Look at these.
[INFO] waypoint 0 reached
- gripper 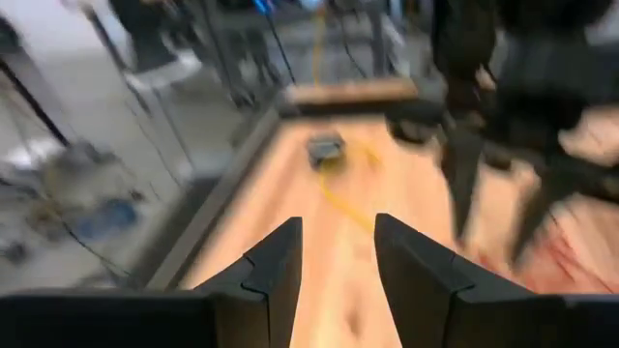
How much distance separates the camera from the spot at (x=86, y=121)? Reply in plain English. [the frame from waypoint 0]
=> I'd estimate 304.0 cm.
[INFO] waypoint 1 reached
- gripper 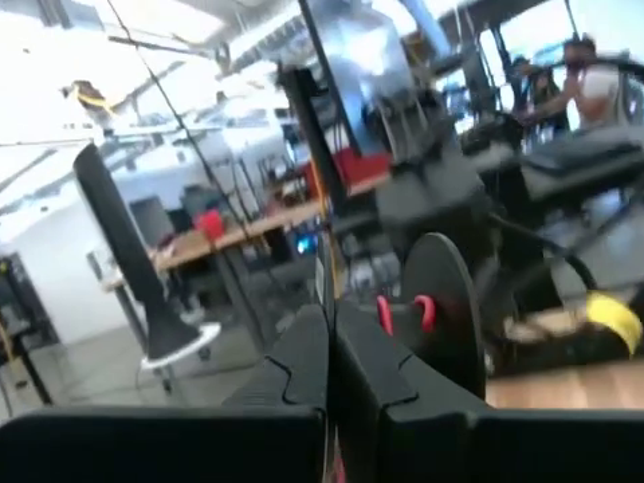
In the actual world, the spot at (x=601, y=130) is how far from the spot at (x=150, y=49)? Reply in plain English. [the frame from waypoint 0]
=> ~179.4 cm
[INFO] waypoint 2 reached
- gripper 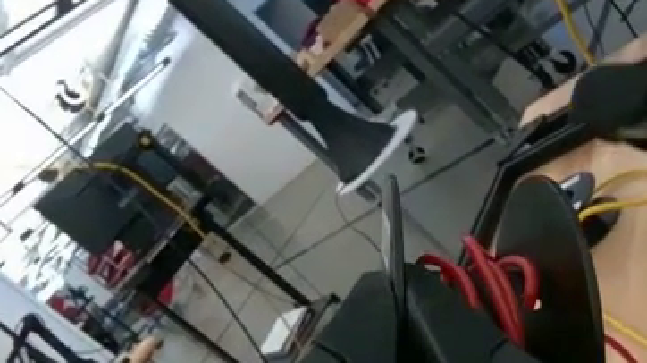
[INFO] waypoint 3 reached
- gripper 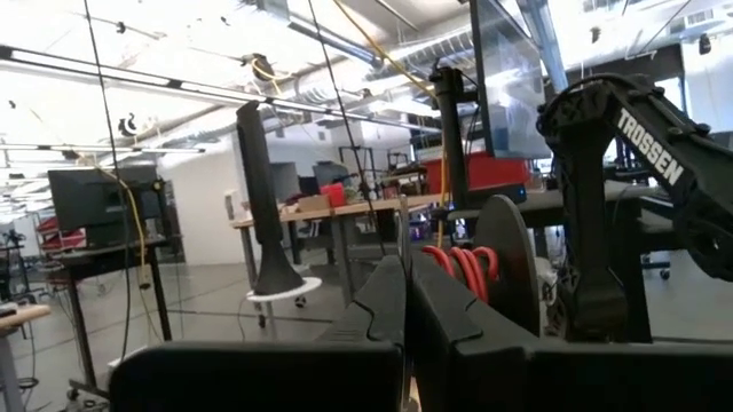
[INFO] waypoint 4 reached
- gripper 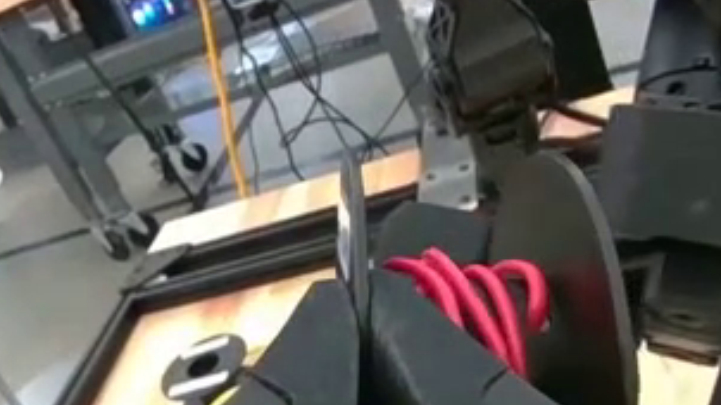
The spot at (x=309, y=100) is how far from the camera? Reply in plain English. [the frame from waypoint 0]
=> About 72.6 cm from the camera.
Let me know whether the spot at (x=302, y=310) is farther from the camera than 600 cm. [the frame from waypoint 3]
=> No
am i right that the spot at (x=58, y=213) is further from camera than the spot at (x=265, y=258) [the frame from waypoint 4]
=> Yes
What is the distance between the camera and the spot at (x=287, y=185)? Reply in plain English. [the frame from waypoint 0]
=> About 51.9 cm.
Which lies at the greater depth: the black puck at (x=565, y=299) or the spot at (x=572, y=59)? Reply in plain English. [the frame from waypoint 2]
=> The spot at (x=572, y=59) is deeper.
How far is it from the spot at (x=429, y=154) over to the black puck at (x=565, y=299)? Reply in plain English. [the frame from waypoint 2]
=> The distance is about 372.9 cm.
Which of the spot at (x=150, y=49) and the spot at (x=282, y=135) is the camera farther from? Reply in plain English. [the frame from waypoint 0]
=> The spot at (x=150, y=49), I'd say.
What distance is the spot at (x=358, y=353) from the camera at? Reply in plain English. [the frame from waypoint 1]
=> The spot at (x=358, y=353) sits about 7.5 cm away.
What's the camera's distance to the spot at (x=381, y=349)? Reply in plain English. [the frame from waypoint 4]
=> Its depth is about 8.2 cm.
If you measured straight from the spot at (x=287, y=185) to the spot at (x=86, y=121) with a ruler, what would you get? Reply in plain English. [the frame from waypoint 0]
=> Close to 337.4 cm.
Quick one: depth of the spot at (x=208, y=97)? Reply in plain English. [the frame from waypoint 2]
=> Around 570.4 cm.
